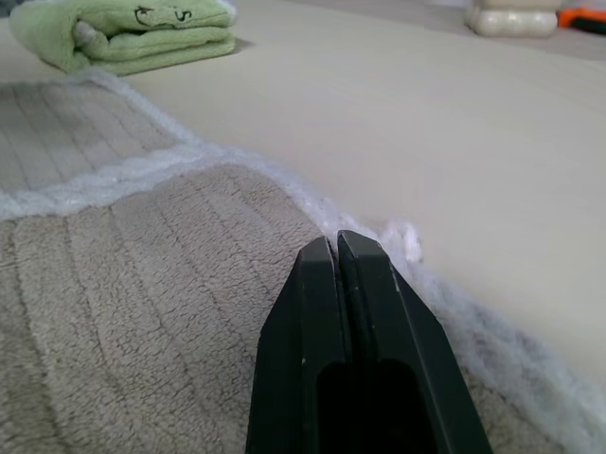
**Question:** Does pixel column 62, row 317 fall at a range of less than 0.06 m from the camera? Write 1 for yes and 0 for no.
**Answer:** 0

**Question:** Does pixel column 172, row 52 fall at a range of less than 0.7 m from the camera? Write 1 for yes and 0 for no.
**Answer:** 1

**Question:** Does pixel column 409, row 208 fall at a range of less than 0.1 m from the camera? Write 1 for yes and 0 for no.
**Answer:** 0

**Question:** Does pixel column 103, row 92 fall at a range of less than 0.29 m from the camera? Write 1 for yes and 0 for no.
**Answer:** 1

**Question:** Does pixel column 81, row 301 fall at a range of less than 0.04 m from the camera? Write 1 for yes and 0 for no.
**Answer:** 0

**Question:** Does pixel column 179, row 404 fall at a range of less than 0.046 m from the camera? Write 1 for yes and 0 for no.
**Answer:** 0

